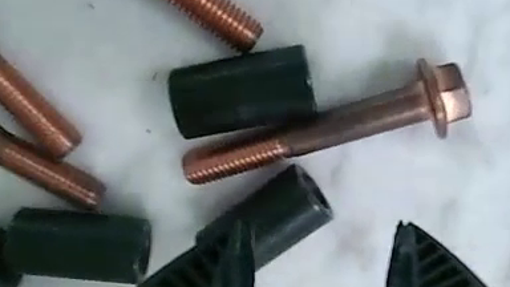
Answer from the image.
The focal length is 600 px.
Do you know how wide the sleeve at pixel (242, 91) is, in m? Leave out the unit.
0.016

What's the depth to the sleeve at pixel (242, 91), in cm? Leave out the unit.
13.3

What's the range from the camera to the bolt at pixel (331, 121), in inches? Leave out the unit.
5.5

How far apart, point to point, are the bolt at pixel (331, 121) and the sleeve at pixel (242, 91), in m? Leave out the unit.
0.022

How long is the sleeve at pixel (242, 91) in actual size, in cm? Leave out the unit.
3.2

